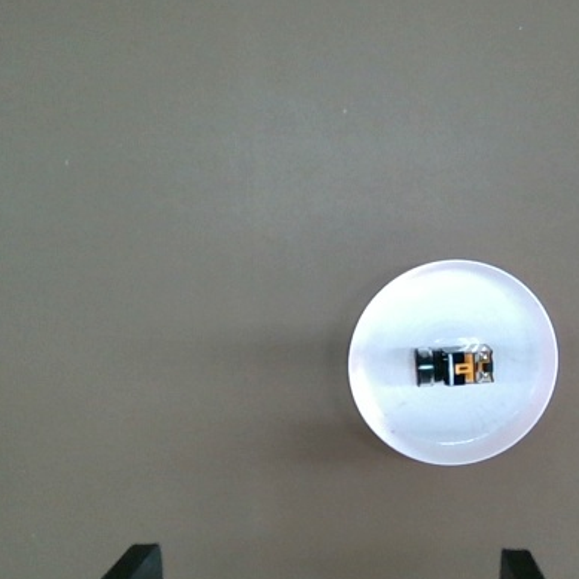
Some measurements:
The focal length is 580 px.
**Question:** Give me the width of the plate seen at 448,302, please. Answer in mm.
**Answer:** 186

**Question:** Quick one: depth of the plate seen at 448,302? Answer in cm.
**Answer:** 51.4

